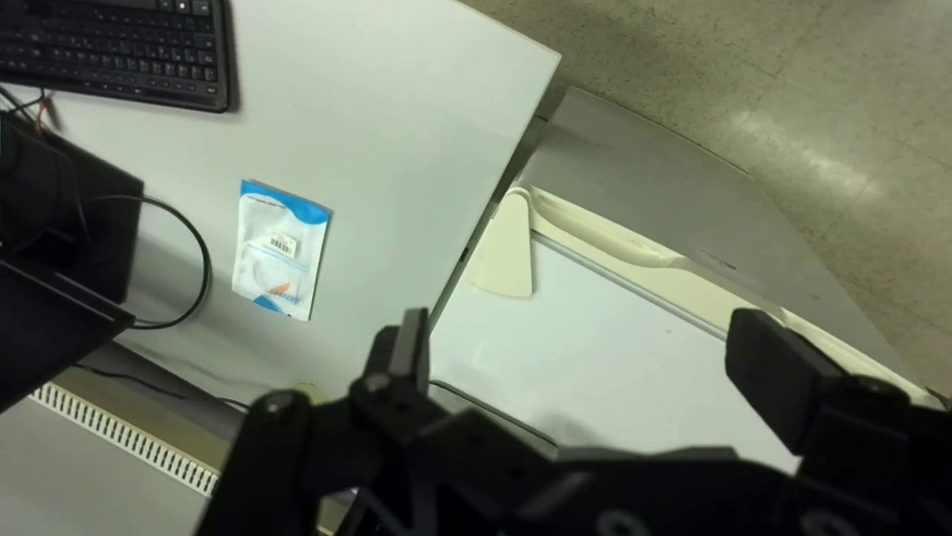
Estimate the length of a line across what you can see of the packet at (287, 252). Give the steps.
True span ≈ 12.2 cm
Edge pixels: (236, 242), (321, 259)
Apparent span = √((321 − 236)² + (259 − 242)²) = 87 px
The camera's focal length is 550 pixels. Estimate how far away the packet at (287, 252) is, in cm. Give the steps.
Depth = focal length × true span / apparent span = 550 × 12.2 / 87 = 77.1 cm
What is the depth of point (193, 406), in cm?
88.3
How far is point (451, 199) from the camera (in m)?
0.636
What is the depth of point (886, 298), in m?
1.256
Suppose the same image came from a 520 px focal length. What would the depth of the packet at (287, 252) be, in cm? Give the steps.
Depth = focal length × true span / apparent span = 520 × 12.2 / 87 = 72.9 cm
